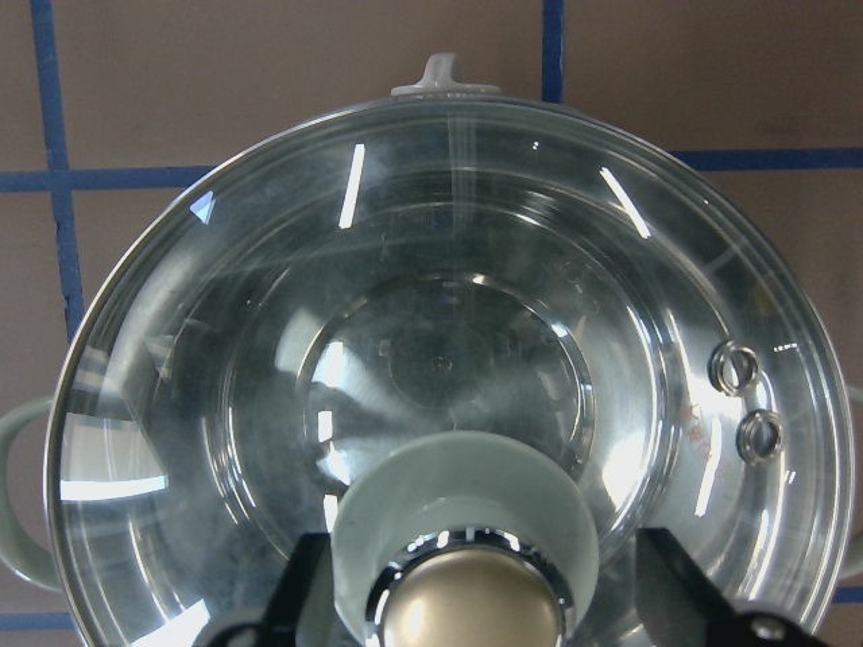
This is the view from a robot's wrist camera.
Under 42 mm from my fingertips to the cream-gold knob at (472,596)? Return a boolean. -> True
